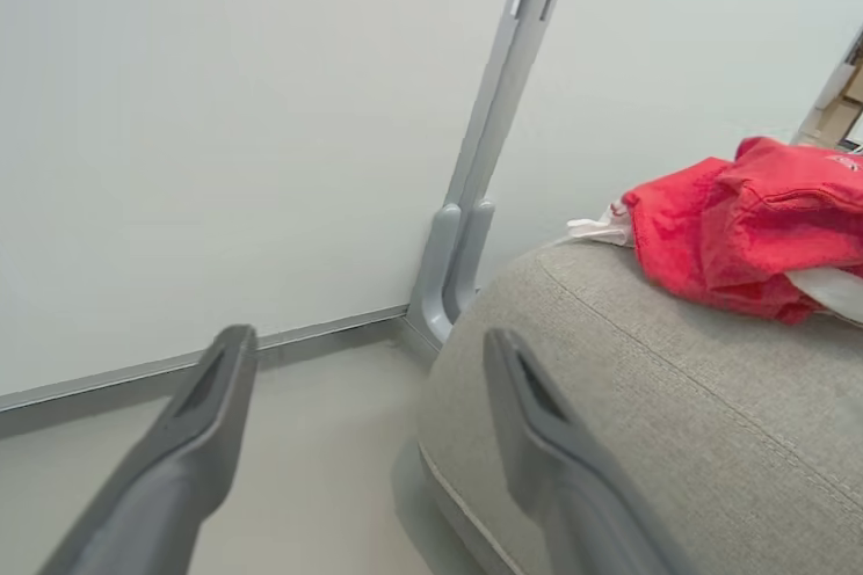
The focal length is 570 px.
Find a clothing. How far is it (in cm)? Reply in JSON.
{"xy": [804, 223], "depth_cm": 33.6}
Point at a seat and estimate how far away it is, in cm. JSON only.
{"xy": [771, 472], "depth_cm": 31.6}
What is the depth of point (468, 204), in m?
0.767
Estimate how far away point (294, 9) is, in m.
0.484
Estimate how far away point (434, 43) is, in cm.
58.7
